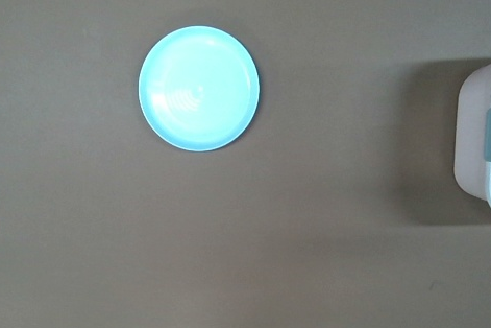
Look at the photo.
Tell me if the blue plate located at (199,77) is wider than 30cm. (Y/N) N.
